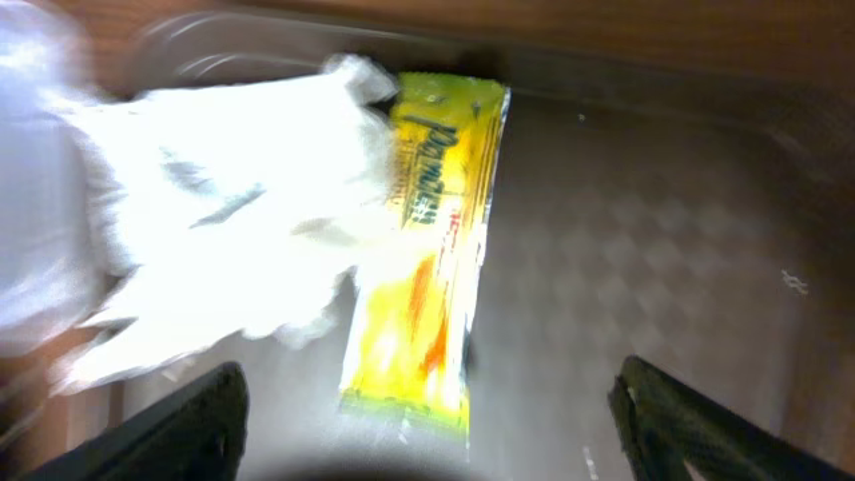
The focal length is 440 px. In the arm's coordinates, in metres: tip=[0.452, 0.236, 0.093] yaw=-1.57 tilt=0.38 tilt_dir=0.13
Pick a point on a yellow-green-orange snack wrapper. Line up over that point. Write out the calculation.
Yellow-green-orange snack wrapper: at (417, 281)
Spot straight below the gripper: (433, 319)
Error right in the image ≈ -0.007 m
Error up in the image ≈ 0.015 m
Image right, in the arm's axes = (cos(yaw), sin(yaw)) = (cos(-1.57), sin(-1.57)) = (0.001, -1.000)
Image up, in the arm's axes = (-sin(yaw), cos(yaw)) = (1.000, 0.001)
Move = error right × image right + error up × image up = -0.007 × (0.001, -1.000) + 0.015 × (1.000, 0.001) = (0.015, 0.007) m
Target = tip + move = (0.452, 0.236) + (0.015, 0.007) = (0.467, 0.243) m
Distance to move = √(0.015² + 0.007²) = 0.017 m
Lined up to begin with (within 0.02 m)? 0.017 < 0.02, so yes
